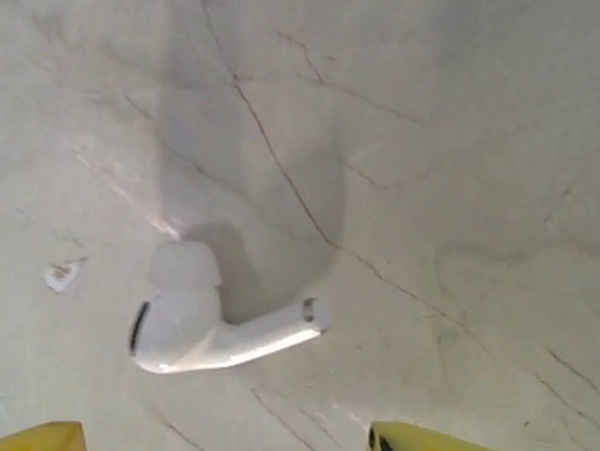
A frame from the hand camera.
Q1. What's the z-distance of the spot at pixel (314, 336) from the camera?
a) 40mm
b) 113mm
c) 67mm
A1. b)

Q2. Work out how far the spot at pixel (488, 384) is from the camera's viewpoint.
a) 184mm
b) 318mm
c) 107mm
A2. c)

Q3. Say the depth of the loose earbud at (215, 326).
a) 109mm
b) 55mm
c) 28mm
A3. a)

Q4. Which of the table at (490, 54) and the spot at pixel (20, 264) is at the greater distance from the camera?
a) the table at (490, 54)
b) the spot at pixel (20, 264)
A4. b)

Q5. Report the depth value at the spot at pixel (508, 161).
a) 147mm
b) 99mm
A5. b)

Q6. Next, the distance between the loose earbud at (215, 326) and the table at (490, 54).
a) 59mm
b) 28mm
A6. a)

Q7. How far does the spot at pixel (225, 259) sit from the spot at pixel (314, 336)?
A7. 20mm

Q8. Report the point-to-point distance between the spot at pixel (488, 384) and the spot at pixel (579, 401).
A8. 13mm

